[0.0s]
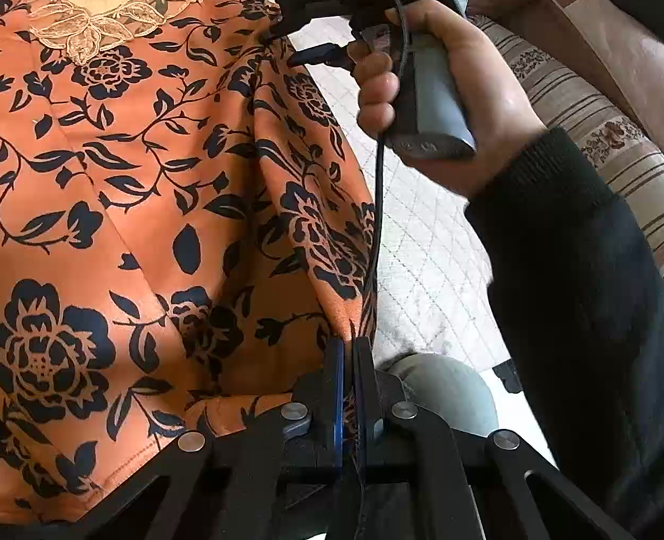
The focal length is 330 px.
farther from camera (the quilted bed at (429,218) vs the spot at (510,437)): quilted bed at (429,218)
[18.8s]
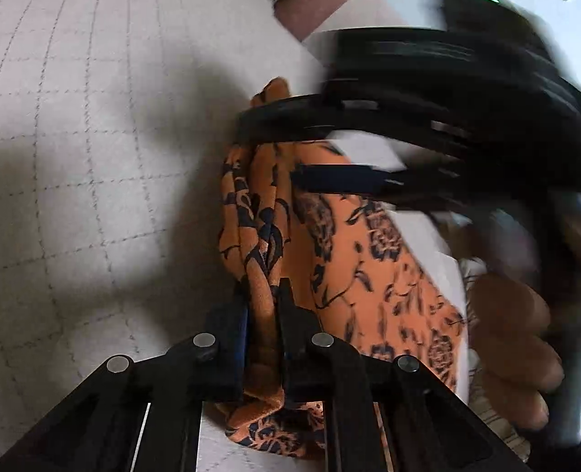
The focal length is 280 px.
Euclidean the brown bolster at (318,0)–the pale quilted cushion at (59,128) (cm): 53.4
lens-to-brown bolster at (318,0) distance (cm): 40.5
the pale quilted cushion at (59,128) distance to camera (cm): 11.1
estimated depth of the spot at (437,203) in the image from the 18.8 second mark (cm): 11.8
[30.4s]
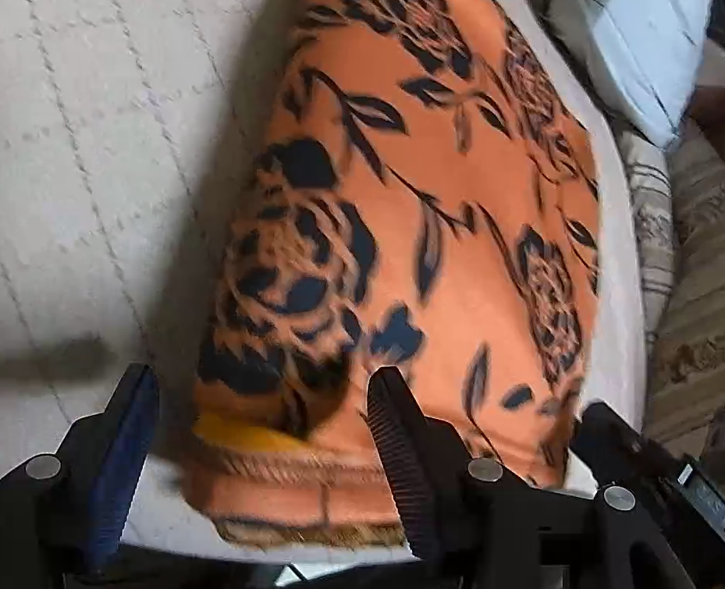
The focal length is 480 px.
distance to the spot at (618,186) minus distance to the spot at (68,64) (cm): 52.7
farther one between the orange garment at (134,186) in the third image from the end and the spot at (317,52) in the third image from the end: spot at (317,52) in the third image from the end
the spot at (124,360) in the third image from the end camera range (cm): 14.1
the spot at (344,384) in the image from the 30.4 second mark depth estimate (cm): 13.8
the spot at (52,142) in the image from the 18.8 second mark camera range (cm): 10.7
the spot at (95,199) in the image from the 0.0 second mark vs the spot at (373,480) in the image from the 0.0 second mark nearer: spot at (373,480) in the image from the 0.0 second mark
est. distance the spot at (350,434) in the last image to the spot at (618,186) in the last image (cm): 68.2
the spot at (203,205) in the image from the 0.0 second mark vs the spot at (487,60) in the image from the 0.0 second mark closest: spot at (487,60) in the image from the 0.0 second mark
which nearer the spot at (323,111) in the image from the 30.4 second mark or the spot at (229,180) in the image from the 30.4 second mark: spot at (323,111) in the image from the 30.4 second mark
